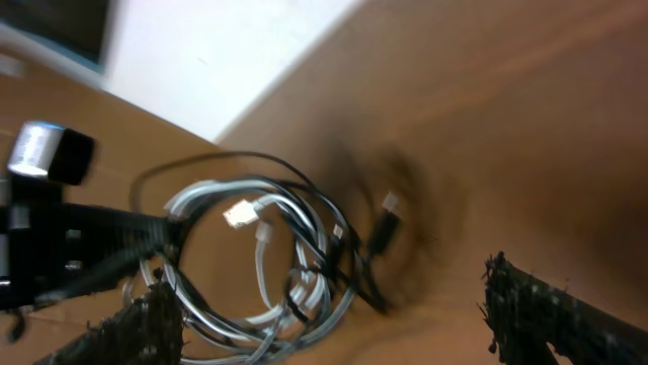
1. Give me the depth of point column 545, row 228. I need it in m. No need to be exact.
Its depth is about 0.19 m.
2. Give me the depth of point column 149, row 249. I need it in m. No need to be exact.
Maybe 0.23 m.
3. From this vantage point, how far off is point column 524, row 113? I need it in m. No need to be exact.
Maybe 0.23 m.
